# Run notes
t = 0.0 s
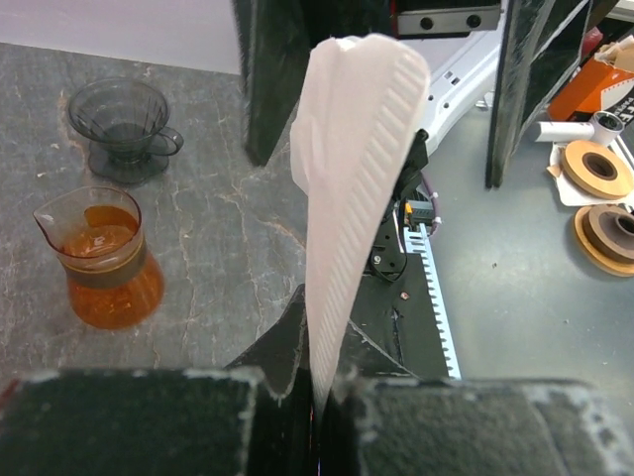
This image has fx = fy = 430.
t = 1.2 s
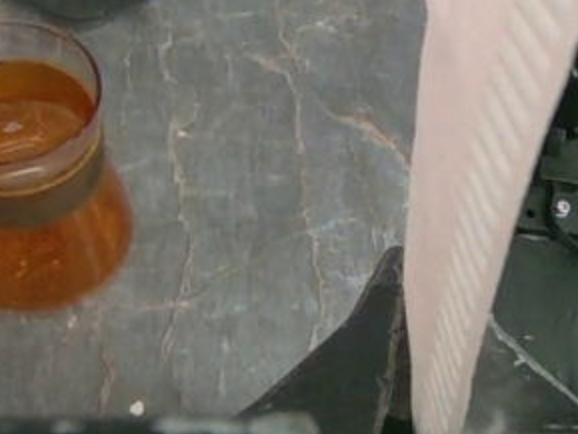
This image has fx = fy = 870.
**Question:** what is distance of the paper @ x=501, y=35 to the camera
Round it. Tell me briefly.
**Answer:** I'd say 7 centimeters.

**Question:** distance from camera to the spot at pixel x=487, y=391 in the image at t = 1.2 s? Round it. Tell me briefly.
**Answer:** 8 centimeters, roughly.

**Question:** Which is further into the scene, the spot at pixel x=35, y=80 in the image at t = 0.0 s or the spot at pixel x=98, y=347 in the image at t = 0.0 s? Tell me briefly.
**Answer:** That would be the spot at pixel x=35, y=80 in the image at t = 0.0 s.

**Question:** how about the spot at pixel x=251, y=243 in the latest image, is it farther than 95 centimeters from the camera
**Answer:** no

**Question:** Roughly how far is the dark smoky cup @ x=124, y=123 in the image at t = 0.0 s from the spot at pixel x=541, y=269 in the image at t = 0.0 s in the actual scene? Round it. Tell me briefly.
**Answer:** Around 58 centimeters.

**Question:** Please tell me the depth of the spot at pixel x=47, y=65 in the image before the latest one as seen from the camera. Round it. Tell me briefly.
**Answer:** 59 centimeters or so.

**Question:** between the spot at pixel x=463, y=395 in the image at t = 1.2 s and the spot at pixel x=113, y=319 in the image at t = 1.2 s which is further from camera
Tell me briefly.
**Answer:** I'd go with the spot at pixel x=113, y=319 in the image at t = 1.2 s.

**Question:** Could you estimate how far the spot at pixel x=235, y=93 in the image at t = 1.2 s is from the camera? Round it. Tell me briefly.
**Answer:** It's 53 centimeters away.

